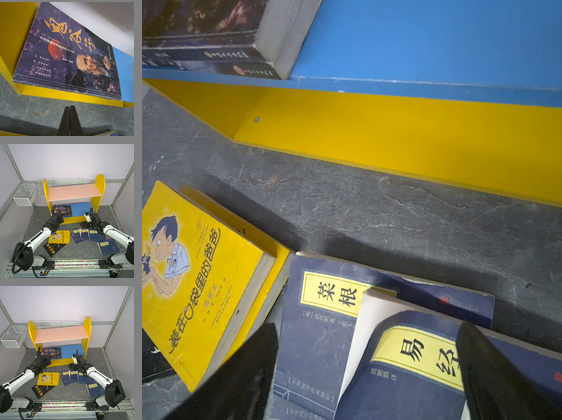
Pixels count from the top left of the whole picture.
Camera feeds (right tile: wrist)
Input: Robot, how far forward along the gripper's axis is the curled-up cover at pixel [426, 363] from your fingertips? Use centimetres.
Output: In the gripper's forward direction, the gap from the tips to the curled-up cover at pixel [426, 363] measures 4.8 centimetres.
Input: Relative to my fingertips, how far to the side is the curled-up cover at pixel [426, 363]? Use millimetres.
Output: The arm's lateral step to align the jaws with the curled-up cover at pixel [426, 363] is 48 millimetres right.
